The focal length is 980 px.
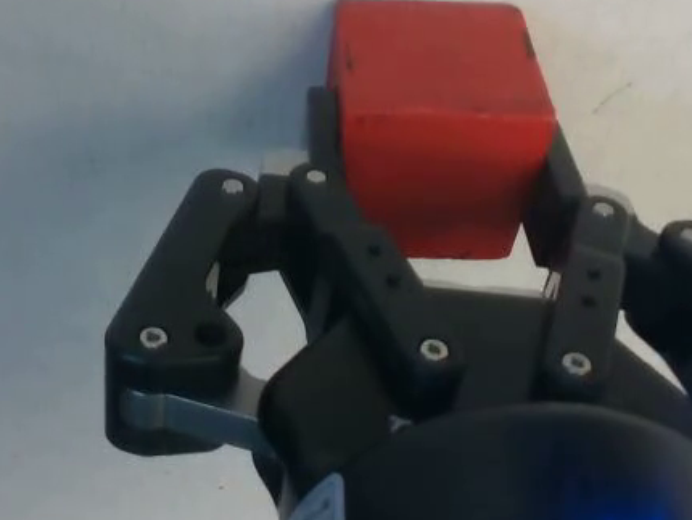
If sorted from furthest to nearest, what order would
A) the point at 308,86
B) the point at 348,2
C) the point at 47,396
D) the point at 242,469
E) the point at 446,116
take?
the point at 242,469, the point at 47,396, the point at 308,86, the point at 348,2, the point at 446,116

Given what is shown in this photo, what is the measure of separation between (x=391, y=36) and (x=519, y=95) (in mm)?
38

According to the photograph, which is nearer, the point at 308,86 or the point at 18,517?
the point at 308,86

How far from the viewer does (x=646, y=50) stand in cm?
28.2

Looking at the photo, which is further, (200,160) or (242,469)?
(242,469)

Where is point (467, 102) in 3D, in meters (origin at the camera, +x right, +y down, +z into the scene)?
(0.028, -0.036, 0.229)

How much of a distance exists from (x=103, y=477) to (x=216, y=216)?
269 mm

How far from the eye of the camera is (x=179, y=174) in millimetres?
301

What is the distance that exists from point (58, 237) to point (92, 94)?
0.06 m

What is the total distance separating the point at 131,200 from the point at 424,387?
7.50 inches

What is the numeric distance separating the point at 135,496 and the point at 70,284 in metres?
0.14

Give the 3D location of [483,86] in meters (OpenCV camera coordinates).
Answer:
(0.032, -0.041, 0.233)

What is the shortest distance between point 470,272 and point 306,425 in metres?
0.21

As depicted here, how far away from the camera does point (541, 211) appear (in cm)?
23.9

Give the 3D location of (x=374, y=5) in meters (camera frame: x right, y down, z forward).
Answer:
(0.007, -0.067, 0.259)

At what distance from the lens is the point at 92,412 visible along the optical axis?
387 mm

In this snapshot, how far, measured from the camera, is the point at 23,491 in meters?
0.42

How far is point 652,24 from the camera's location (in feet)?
0.91

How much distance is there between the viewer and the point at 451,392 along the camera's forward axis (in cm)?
13.8

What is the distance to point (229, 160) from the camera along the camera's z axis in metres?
0.30

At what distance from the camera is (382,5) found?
0.849 ft

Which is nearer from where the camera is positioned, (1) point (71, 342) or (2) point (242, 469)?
(1) point (71, 342)

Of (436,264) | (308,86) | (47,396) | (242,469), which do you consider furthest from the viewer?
(242,469)
